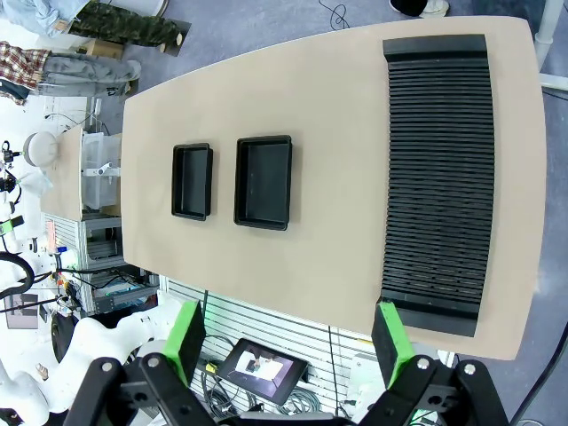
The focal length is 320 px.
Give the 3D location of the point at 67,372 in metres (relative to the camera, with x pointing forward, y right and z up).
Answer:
(0.718, -0.651, -0.452)

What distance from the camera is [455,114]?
0.438 m

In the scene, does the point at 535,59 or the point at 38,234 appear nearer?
the point at 535,59

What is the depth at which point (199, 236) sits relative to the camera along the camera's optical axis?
0.819 meters

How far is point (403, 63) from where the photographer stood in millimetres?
474

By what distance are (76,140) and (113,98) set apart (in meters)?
1.509

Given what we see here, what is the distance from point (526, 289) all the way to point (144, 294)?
2290 mm

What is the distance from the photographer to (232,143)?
2.384 feet

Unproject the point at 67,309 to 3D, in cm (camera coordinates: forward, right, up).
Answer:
(182.5, -152.9, -62.1)

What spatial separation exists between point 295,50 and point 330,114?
0.176m

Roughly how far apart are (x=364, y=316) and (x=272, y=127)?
1.420 ft

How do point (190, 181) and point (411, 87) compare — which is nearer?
point (411, 87)

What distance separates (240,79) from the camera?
70.0cm

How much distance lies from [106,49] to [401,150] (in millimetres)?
3314

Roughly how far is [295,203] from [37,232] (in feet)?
10.502

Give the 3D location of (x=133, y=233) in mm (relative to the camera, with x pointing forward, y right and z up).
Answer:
(1014, -519, -42)

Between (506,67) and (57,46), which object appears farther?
(57,46)

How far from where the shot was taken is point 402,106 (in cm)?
48.7

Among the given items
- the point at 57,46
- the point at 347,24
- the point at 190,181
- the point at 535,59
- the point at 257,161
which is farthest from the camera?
the point at 57,46

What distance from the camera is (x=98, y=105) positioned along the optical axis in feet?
9.901

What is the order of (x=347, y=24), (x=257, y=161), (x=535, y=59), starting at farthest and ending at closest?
(x=347, y=24), (x=257, y=161), (x=535, y=59)

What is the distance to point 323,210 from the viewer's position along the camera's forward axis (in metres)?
0.612

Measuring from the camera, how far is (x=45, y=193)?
6.904 feet
